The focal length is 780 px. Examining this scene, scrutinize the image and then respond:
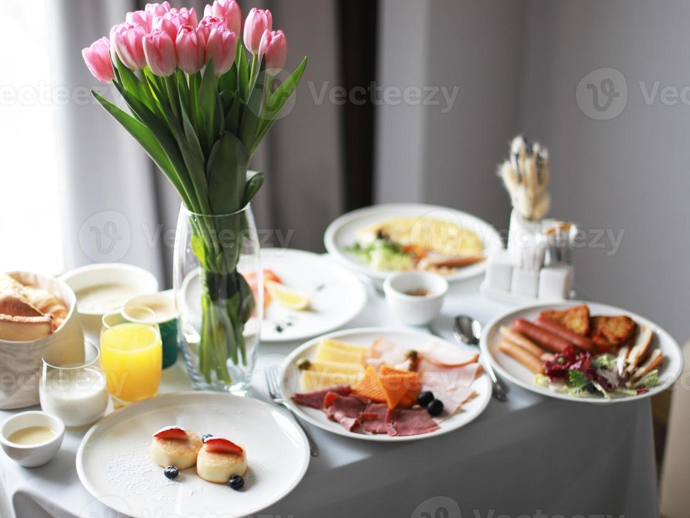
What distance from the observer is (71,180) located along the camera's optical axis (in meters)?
2.34

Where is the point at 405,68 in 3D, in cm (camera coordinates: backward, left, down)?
(-289, -22, -70)

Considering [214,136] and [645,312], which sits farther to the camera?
[645,312]

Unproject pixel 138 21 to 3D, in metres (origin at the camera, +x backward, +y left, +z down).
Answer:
(-1.21, 0.32, -0.37)

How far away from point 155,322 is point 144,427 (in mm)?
206

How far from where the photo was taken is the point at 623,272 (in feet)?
9.33

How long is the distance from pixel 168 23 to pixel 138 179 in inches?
53.9

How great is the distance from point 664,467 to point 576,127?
1234 mm

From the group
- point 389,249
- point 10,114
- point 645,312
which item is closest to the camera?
point 389,249

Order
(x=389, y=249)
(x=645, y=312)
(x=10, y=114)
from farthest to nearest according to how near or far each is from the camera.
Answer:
(x=645, y=312)
(x=10, y=114)
(x=389, y=249)

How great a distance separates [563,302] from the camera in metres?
1.74

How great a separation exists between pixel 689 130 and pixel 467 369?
148 centimetres

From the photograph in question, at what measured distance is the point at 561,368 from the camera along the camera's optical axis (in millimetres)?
1467

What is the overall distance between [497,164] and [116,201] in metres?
1.50

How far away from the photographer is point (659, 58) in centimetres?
255

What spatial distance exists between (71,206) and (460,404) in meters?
1.47

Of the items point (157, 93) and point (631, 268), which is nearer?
point (157, 93)

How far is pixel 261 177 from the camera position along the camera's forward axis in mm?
1368

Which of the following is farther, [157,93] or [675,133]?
[675,133]

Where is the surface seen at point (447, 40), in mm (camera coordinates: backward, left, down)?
(-2827, -368, -782)

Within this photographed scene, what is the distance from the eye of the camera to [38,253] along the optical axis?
260 centimetres

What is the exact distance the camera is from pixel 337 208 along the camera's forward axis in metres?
3.11

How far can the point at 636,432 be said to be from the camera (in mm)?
1552
